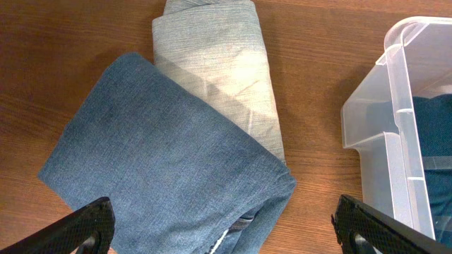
Say how far the tool tip is from the dark garment near (151, 151). Tell me briefly.
Answer:
About 6.0 inches straight-line.
